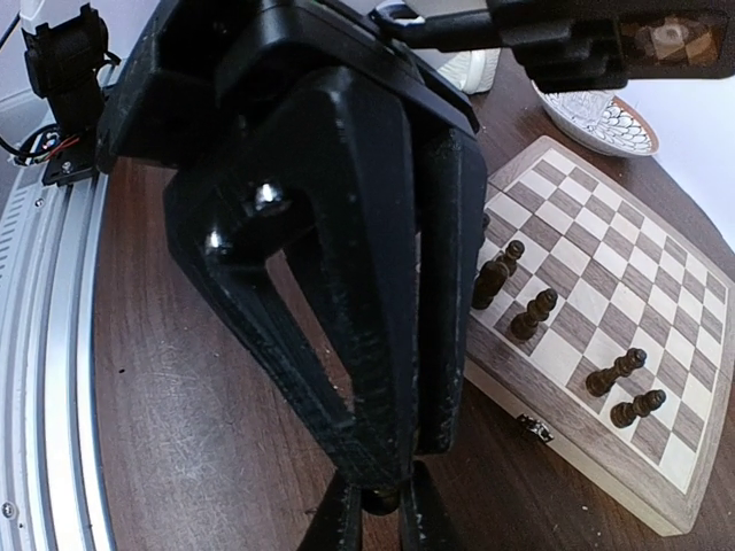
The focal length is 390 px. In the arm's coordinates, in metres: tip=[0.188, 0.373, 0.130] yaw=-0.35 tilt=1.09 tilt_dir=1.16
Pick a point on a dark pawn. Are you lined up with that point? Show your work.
Dark pawn: at (524, 326)
Spot straight below the gripper: (379, 480)
Offset right in the image ≈ 0.101 m
Offset up in the image ≈ 0.100 m
Image right, in the arm's axes = (cos(yaw), sin(yaw)) = (cos(-0.35), sin(-0.35)) = (0.939, -0.343)
Image up, in the arm's axes = (-sin(yaw), cos(yaw)) = (0.343, 0.939)
Move = offset right · image right + offset up · image up = 0.101 · (0.939, -0.343) + 0.100 · (0.343, 0.939) = (0.129, 0.059) m
Target = tip + move = (0.188, 0.373) + (0.129, 0.059) = (0.317, 0.432) m
Length of the move = √(0.129² + 0.059²) = 0.142 m
Lined up (within 0.02 m)? 0.142 ≥ 0.02, so no
